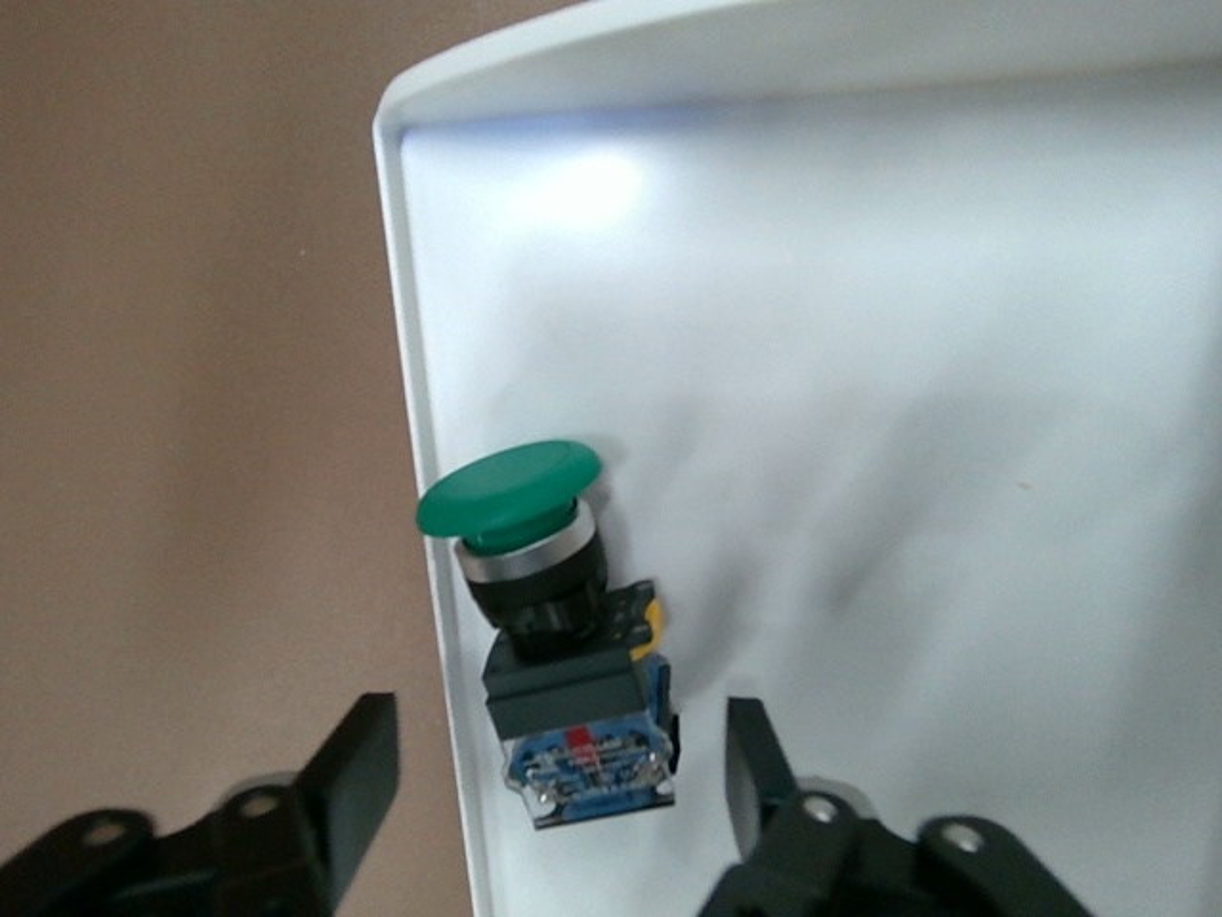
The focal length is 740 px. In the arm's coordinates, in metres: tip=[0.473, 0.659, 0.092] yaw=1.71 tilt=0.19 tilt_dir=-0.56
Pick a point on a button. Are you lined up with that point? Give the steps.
Button: at (573, 648)
Where the gripper would land: (568, 726)
Gap right in the image ~ 0.002 m
Gap up in the image ~ 0.018 m
Image right, in the arm's axes = (cos(yaw), sin(yaw)) = (cos(1.71), sin(1.71)) = (-0.139, 0.990)
Image up, in the arm's axes = (-sin(yaw), cos(yaw)) = (-0.990, -0.139)
Move = gap right * image right + gap up * image up = 0.002 * (-0.139, 0.990) + 0.018 * (-0.990, -0.139) = (-0.018, -0.001) m
New position = tip + move = (0.473, 0.659) + (-0.018, -0.001) = (0.455, 0.658) m
Distance to move = sqrt((-0.018)**2 + (-0.001)**2) = 0.018 m
Lined up (within 0.02 m)? 0.018 < 0.02, so yes
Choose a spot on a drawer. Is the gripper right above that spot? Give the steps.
Drawer: at (860, 289)
Where the gripper would land: (568, 726)
Gap right in the image ~ 0.063 m
Gap up in the image ~ 0.094 m
Image right, in the arm's axes = (cos(yaw), sin(yaw)) = (cos(1.71), sin(1.71)) = (-0.139, 0.990)
Image up, in the arm's axes = (-sin(yaw), cos(yaw)) = (-0.990, -0.139)
Move = gap right * image right + gap up * image up = 0.063 * (-0.139, 0.990) + 0.094 * (-0.990, -0.139) = (-0.102, 0.049) m
New position = tip + move = (0.473, 0.659) + (-0.102, 0.049) = (0.371, 0.708) m
Distance to move = sqrt((-0.102)**2 + 0.049**2) = 0.113 m
Lined up (within 0.02 m)? 0.113 >= 0.02, so no
